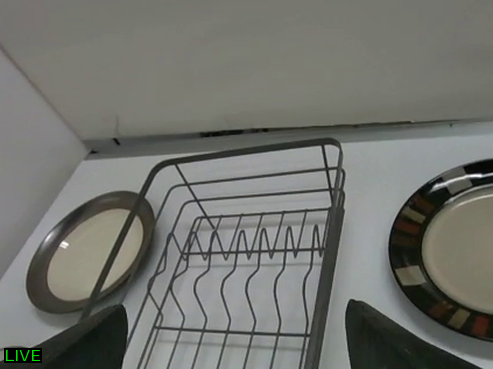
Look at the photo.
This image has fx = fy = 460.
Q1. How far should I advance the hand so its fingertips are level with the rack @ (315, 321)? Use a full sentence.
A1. Counting only the direction the gripper points, the rack @ (315, 321) is ahead of the jaw tips by 14.9 centimetres.

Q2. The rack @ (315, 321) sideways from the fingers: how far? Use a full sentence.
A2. The side offset from the fingertips to the rack @ (315, 321) works out to 6.6 centimetres to the right.

